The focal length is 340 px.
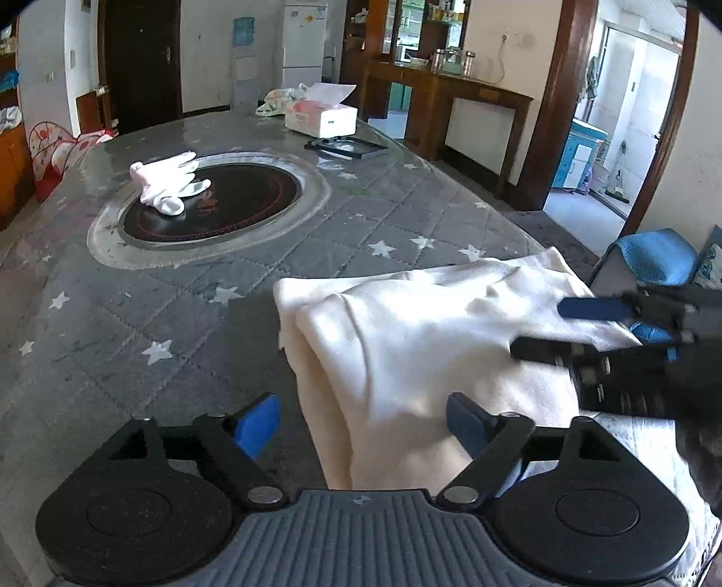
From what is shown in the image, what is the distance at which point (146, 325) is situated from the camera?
21.4cm

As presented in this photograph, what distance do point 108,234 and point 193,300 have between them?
19.6 centimetres

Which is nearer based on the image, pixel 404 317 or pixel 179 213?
pixel 404 317

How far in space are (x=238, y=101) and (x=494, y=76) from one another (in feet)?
9.845

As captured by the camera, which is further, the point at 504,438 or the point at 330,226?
the point at 330,226

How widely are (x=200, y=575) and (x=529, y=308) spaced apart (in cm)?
25.7

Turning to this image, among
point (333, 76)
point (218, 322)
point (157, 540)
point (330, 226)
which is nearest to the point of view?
point (157, 540)

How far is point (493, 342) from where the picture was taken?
0.200 meters

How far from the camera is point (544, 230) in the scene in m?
1.891

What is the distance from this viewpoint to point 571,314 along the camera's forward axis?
206 mm

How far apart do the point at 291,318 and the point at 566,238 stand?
2.226 metres

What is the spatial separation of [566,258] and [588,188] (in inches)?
68.40

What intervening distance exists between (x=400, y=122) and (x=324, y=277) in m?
3.918

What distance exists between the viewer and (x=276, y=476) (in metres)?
0.155

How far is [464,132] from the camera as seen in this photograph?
2.214 m

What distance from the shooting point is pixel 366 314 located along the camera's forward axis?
20.3 cm

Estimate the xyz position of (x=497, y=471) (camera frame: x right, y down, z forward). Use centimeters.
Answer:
(3.0, 3.5, 6.6)

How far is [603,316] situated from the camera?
0.616 ft

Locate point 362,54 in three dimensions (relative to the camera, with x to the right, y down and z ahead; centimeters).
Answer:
(-1.2, -313.0, 310.6)

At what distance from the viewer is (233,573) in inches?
1.48

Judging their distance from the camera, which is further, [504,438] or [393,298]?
[393,298]

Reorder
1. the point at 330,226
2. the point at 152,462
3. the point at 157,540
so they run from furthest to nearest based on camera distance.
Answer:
1. the point at 330,226
2. the point at 152,462
3. the point at 157,540

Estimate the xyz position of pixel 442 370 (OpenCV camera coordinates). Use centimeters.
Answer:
(4.4, 3.0, 18.1)
